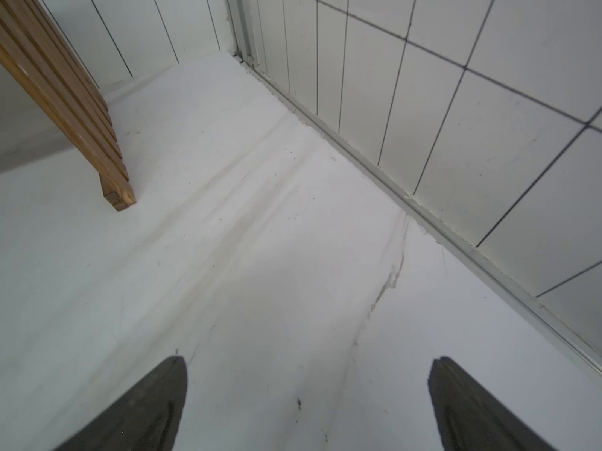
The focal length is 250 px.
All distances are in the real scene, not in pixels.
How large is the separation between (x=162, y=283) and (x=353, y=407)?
155 millimetres

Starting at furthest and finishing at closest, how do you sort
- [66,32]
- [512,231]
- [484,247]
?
[66,32]
[484,247]
[512,231]

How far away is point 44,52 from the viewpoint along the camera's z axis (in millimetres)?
202

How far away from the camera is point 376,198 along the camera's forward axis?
23.2 centimetres

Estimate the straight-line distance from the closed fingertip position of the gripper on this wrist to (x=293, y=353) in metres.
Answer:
0.072

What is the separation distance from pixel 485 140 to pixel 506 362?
152 mm

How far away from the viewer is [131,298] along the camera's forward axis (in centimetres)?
19.0

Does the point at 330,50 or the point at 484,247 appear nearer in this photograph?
the point at 484,247

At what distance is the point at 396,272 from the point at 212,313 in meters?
0.137

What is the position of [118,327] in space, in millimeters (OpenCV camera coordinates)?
(-126, 66, 178)

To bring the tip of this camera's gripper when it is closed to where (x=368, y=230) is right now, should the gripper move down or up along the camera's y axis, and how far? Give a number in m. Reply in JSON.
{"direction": "up", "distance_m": 0.047}

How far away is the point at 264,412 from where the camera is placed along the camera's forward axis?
14.5 centimetres

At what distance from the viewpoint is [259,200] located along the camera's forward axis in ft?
0.775

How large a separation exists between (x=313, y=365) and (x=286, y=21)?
408 mm

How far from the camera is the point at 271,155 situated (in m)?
0.272

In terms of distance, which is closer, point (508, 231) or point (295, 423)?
point (295, 423)

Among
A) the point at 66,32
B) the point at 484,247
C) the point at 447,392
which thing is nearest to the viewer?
the point at 447,392

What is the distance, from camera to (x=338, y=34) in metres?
0.290

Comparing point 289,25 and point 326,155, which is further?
point 289,25

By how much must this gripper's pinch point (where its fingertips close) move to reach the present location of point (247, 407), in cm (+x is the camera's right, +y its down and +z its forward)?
(-3.4, 4.8, 5.1)

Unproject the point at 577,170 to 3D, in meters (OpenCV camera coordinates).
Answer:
(0.178, -0.033, 0.156)

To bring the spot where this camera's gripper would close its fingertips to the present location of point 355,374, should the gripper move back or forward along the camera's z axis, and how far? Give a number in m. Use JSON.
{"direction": "forward", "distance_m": 0.057}

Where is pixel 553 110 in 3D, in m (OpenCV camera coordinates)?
(0.160, -0.068, 0.155)

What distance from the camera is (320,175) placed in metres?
0.252

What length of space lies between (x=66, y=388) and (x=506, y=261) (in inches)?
13.52

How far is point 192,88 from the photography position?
0.371 meters

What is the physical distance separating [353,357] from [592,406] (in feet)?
0.437
